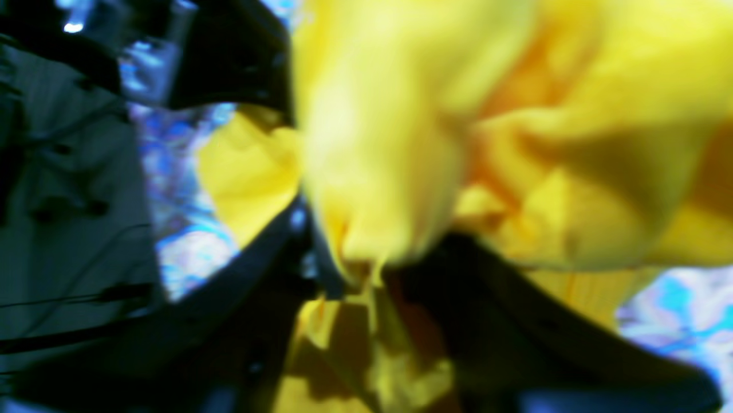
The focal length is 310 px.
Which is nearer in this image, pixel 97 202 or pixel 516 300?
pixel 516 300

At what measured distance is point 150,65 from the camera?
12.4cm

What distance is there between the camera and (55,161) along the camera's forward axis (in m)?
1.422

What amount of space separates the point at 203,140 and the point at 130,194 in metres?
1.305

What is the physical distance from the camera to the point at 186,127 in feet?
0.817

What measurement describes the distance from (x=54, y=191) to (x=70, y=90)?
479mm

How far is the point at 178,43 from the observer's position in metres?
0.120

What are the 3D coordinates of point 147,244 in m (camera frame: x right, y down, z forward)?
(-0.836, 0.144, 1.190)

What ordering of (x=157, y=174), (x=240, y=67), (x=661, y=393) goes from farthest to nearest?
(x=157, y=174) > (x=240, y=67) > (x=661, y=393)

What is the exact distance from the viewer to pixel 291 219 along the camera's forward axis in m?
0.089

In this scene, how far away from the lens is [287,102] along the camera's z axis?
152mm

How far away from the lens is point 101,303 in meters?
1.221

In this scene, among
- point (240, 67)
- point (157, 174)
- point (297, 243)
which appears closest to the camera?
point (297, 243)

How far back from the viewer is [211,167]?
0.607ft

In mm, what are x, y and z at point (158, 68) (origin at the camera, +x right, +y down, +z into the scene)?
(-82, -55, 123)

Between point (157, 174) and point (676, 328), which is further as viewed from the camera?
point (157, 174)

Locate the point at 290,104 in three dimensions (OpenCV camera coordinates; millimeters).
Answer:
(-37, -50, 153)

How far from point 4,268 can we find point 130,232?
84.7 cm

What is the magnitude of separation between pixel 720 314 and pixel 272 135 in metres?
0.233

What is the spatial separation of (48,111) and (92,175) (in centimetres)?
51.0

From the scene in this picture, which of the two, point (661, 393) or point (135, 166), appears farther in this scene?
point (135, 166)

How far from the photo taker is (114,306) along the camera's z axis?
119.6cm

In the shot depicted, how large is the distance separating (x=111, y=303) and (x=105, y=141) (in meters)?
0.681
